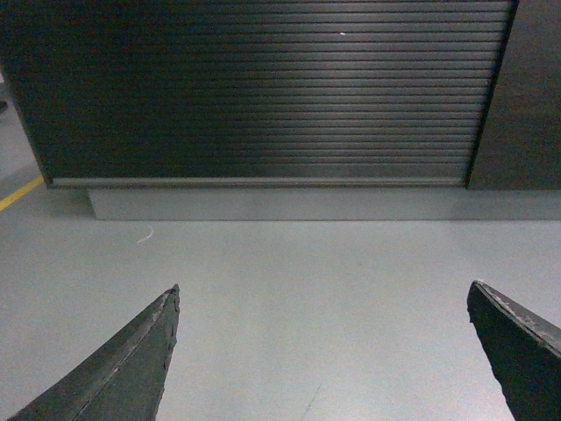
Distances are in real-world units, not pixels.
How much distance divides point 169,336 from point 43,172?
1.25 metres

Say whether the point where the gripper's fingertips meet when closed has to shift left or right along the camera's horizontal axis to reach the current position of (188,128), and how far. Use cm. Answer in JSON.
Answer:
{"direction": "left", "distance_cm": 30.5}

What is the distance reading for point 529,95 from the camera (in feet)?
3.20

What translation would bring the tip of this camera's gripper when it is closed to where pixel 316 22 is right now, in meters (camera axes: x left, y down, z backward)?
(-0.065, -0.529, -0.807)

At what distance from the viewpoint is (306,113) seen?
1.03 metres

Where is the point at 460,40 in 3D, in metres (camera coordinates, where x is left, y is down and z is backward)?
(-0.458, -0.470, -0.932)

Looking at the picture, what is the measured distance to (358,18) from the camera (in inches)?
35.61

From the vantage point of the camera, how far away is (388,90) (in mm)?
996

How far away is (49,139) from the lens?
41.56 inches

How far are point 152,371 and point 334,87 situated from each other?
100.7cm

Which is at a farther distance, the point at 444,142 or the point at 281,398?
the point at 444,142

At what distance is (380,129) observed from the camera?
1052mm

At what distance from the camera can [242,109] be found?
101.9cm

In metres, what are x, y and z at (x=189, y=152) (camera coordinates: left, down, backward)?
(0.302, -0.201, -1.081)

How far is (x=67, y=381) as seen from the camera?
0.07 m

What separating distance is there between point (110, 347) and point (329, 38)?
99.9cm

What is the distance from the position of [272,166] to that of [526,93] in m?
0.75

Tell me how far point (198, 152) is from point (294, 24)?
45.2 cm

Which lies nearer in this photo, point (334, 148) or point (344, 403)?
point (344, 403)

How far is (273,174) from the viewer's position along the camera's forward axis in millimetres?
1127

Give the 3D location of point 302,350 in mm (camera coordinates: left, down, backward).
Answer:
(-33, 295, -778)

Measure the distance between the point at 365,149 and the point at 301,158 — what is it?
0.20 metres

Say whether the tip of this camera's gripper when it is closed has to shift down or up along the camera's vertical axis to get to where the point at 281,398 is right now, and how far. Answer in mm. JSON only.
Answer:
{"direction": "down", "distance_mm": 332}

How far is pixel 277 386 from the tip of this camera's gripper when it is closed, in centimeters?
68.3
